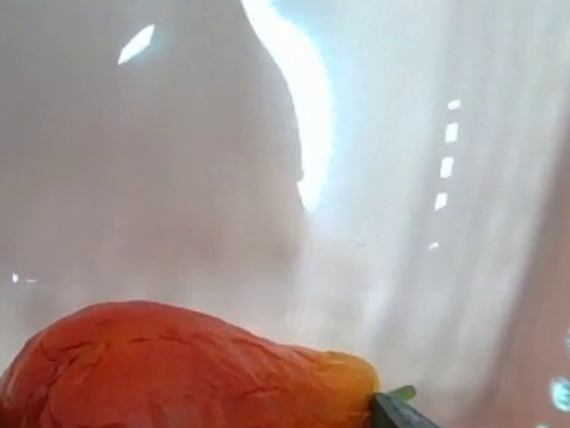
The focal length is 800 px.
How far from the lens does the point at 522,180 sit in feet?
0.67

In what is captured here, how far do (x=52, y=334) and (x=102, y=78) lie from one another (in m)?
0.07

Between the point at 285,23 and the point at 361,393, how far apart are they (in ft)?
0.26

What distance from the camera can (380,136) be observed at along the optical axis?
18.9cm

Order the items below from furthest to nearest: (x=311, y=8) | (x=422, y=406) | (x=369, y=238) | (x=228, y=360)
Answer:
(x=422, y=406), (x=369, y=238), (x=311, y=8), (x=228, y=360)

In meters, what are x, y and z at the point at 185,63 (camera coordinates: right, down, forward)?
(-0.021, -0.031, 0.172)

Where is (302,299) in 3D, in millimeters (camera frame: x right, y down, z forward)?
(4, 22, 201)

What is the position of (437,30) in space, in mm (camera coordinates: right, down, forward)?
(32, -39, 183)

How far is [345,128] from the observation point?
0.19 meters

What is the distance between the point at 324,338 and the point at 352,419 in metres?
0.07

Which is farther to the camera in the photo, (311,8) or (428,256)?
(428,256)

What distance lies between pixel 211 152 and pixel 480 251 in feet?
0.24

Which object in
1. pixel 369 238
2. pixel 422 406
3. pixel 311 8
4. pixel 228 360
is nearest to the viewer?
pixel 228 360

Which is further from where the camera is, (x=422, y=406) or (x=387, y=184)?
(x=422, y=406)

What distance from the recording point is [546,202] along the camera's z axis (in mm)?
207

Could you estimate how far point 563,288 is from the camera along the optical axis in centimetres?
20.7

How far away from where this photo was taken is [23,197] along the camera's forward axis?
17.3 centimetres

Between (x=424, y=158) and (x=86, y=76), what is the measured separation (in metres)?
0.08

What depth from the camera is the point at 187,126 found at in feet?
0.58

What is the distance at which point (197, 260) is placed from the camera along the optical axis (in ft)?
0.62

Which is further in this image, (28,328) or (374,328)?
(374,328)

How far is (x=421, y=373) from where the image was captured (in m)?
0.22

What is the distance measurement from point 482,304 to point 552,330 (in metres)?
0.02
